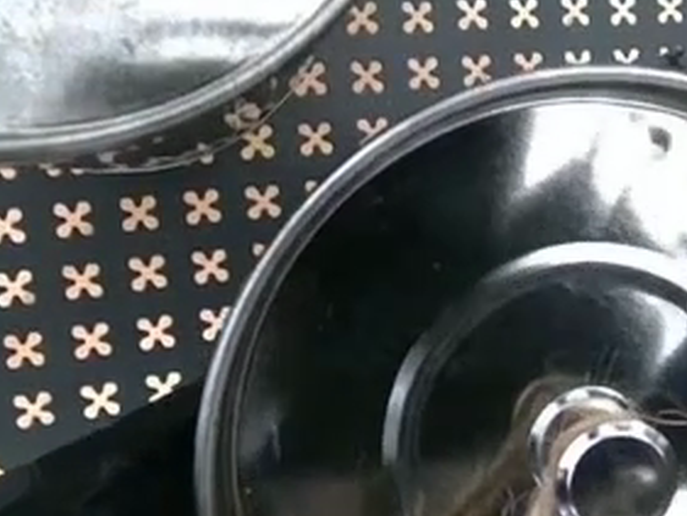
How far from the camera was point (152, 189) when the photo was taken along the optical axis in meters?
0.15

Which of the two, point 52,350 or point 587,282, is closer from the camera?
point 587,282

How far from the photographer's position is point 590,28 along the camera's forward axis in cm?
16.5

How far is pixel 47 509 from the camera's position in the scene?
7.0cm

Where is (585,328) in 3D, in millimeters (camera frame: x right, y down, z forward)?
(29, 9, 93)

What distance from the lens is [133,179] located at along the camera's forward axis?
14.9cm

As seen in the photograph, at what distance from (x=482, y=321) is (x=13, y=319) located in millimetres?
92

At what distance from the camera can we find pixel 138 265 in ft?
0.49

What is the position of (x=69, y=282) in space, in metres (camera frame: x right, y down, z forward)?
(-0.047, 0.004, 0.150)

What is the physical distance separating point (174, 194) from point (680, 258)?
93mm

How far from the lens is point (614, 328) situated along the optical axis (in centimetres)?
9.2

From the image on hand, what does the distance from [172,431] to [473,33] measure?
4.21 inches

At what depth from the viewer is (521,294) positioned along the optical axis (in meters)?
0.09

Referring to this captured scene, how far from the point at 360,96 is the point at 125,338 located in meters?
0.06

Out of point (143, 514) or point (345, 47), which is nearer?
point (143, 514)

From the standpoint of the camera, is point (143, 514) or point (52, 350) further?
point (52, 350)

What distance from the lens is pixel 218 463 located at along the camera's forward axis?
0.08 m

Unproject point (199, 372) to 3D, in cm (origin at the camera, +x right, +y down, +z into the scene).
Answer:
(-2.6, 2.1, 15.4)

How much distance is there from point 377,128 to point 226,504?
8.9 centimetres

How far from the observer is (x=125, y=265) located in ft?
0.49

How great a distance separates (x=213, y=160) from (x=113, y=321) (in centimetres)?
3.4
